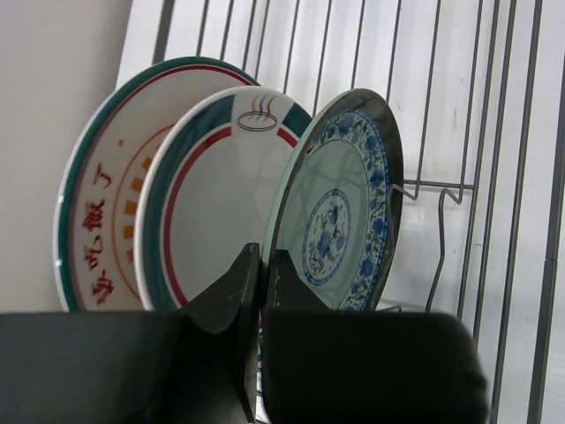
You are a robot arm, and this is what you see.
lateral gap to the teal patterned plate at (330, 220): Right: 3.2 centimeters.
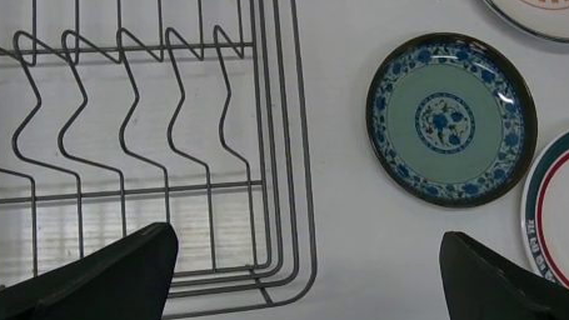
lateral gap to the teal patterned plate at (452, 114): Right: 11.3 centimeters.
